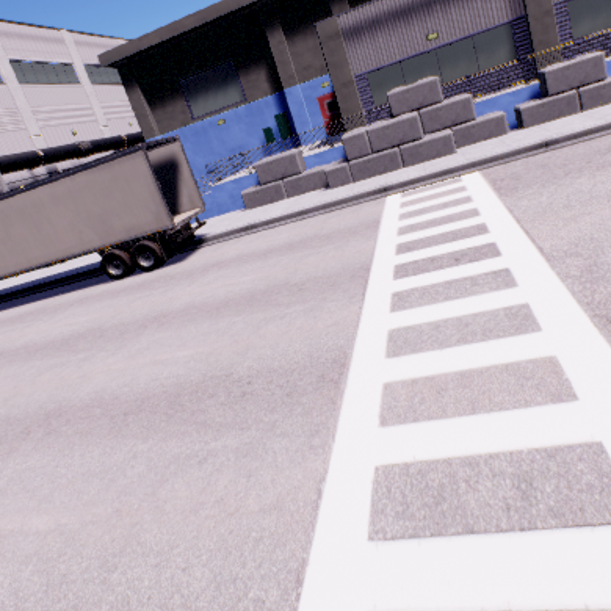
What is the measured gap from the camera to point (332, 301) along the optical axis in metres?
9.00

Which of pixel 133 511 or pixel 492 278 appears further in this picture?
pixel 492 278

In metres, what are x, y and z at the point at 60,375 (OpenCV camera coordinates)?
(-4.88, 1.36, 9.98)

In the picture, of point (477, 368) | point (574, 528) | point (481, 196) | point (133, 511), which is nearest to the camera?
point (574, 528)

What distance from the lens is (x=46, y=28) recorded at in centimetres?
3483

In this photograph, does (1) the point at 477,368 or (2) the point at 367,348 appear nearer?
(1) the point at 477,368

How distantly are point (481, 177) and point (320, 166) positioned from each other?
815 cm

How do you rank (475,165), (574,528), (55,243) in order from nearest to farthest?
(574,528) < (475,165) < (55,243)

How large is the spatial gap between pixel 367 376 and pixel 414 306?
1.93 m

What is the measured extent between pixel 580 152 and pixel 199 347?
1142cm

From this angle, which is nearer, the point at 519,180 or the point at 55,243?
the point at 519,180

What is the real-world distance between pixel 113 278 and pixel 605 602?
16711 millimetres

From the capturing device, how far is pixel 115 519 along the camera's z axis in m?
5.25

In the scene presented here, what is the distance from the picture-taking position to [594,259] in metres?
7.27

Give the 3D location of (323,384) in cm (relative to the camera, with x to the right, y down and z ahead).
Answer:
(22, 98, 642)

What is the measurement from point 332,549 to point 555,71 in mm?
19000

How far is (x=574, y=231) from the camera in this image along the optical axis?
8490 mm

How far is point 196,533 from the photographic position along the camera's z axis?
4696mm

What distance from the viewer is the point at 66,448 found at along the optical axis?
7.00 m

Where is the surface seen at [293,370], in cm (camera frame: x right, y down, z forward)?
(-17, 88, 703)

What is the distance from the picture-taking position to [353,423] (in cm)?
547

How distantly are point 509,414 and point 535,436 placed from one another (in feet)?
1.24

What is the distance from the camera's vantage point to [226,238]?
17998 millimetres
